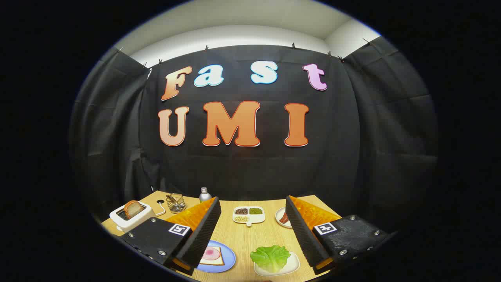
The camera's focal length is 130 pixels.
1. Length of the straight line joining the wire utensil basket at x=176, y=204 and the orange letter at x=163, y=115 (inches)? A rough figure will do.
30 inches
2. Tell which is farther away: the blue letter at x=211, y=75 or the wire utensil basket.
The blue letter
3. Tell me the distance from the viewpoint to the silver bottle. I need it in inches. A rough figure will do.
20 inches
